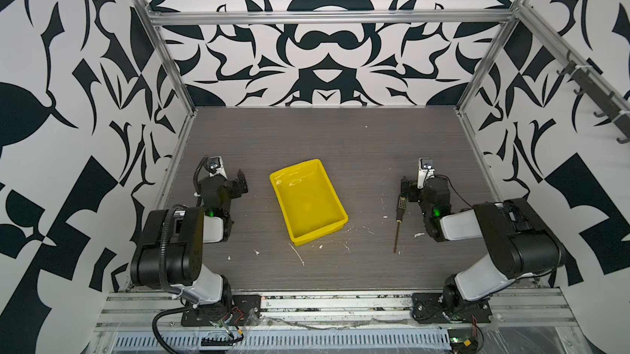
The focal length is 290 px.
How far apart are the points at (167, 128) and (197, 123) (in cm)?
12.6
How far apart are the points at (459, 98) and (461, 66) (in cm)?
16.9
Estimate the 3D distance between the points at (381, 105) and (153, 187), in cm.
96.3
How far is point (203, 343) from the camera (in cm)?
73.4
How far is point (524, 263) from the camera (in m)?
0.457
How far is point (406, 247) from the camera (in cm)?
86.2
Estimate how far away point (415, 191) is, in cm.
87.8
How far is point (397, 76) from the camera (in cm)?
116.6
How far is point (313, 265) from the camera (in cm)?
83.5
